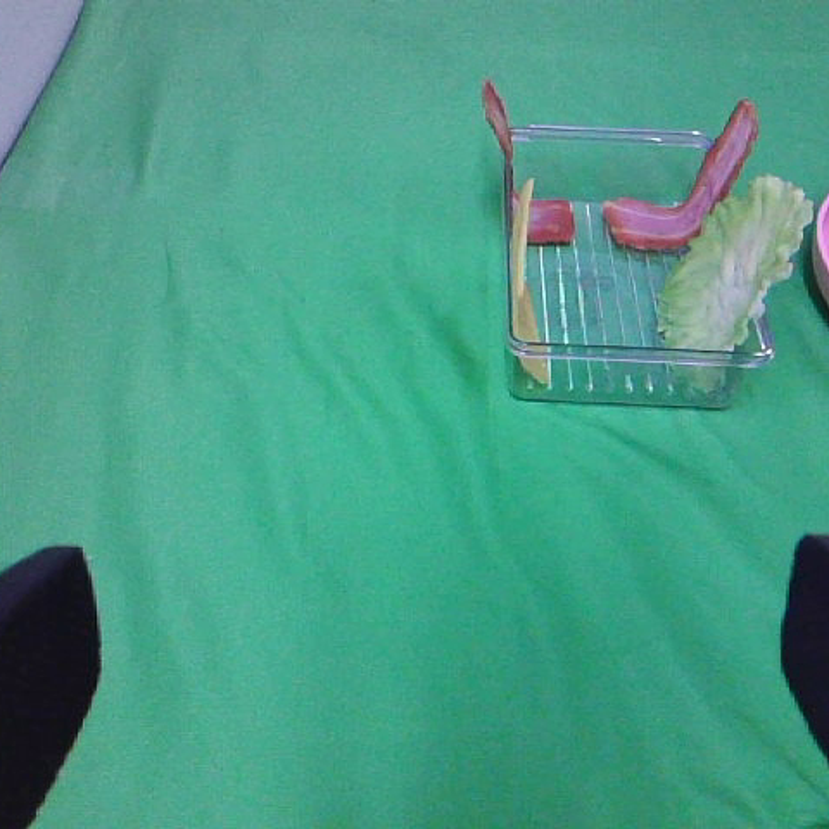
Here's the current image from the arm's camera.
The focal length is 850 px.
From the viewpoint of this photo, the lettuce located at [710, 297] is 47.2 cm away.
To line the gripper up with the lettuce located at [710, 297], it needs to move 15.5 cm to the right.
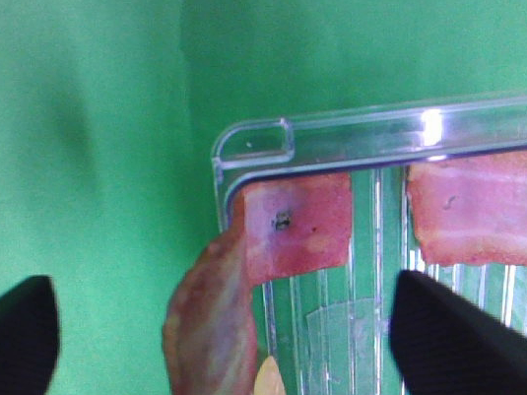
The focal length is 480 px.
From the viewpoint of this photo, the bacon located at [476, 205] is 18.2 cm away.
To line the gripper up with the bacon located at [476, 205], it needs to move 9.5 cm to the right.
